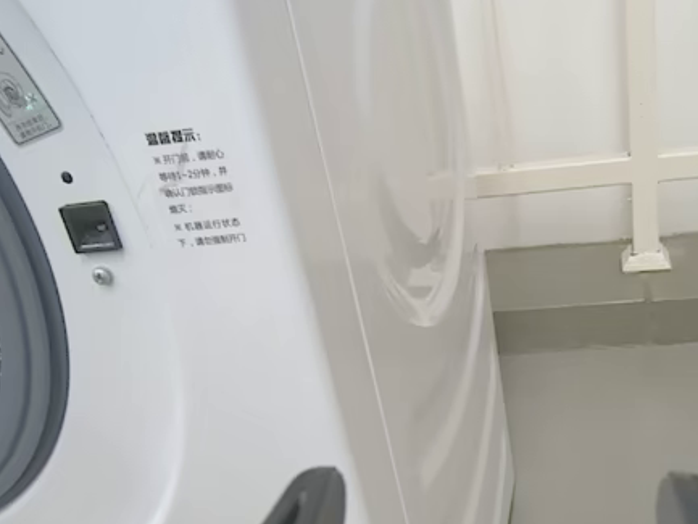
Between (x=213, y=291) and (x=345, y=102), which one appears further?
(x=345, y=102)

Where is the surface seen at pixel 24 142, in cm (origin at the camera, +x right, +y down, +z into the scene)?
(-12.9, -4.7, 35.5)

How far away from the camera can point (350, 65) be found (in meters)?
0.384

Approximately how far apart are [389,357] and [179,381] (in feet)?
0.344

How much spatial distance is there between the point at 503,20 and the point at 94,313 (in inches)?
30.66

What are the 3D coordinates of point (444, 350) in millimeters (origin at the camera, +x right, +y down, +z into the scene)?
(65, 59, 521)

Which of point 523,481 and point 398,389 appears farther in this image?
point 523,481

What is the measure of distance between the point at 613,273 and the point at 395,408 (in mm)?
729

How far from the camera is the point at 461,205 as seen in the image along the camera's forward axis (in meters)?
0.596

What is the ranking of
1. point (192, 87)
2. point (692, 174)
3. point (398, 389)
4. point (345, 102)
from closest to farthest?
point (192, 87)
point (345, 102)
point (398, 389)
point (692, 174)

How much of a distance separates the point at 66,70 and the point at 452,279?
309 mm

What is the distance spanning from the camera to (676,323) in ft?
3.179

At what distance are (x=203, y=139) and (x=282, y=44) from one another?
4.8 centimetres

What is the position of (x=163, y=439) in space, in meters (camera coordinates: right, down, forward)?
(-0.086, 0.086, 0.390)

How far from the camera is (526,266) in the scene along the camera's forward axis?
3.747ft

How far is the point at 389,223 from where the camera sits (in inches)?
16.73

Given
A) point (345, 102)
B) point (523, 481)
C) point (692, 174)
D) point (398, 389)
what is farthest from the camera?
point (692, 174)

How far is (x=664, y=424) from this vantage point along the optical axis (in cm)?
83.1

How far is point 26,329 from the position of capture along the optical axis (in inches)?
15.52

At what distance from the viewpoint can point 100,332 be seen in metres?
0.385

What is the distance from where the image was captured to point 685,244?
1.116 metres

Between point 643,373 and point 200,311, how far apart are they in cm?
74.2

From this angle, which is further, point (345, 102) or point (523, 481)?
point (523, 481)
